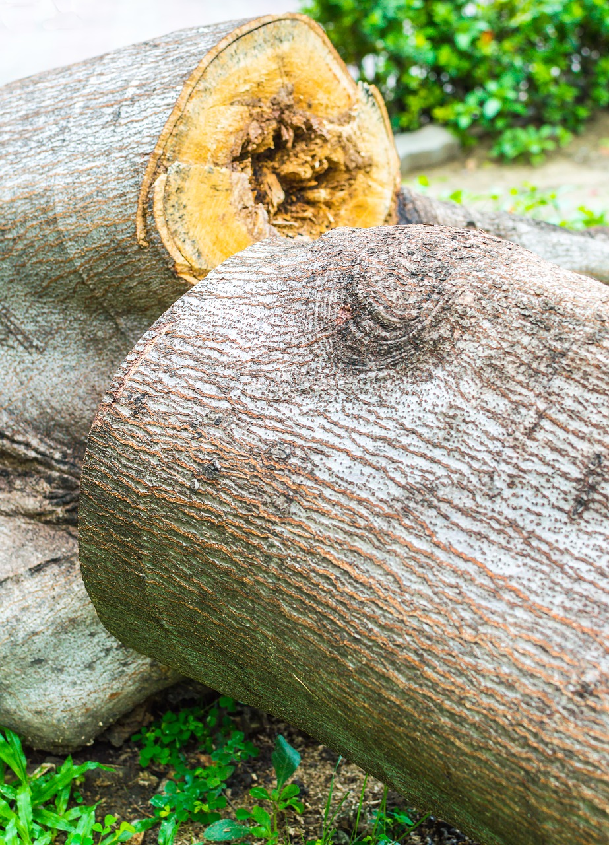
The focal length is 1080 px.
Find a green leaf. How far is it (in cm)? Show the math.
Position in the image: (284, 760)
Opposite edges: (282, 786), (284, 737)
Apparent size = √((284 − 282)² + (786 − 737)²) = 49 px
Physical size ≈ 5.8 cm
Distance = focal length × physical size ÷ apparent size = 1080 × 5.8 ÷ 49 = 127.8 cm
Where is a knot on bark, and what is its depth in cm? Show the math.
Position in the image: (396, 299)
Opposite edges: (369, 367), (425, 228)
Apparent size = √((425 − 369)² + (367 − 228)²) = 150 px
Physical size ≈ 15.6 cm
Distance = focal length × physical size ÷ apparent size = 1080 × 15.6 ÷ 150 = 112.3 cm
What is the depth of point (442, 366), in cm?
109.5
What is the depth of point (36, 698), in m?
1.377
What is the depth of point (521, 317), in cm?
109.6
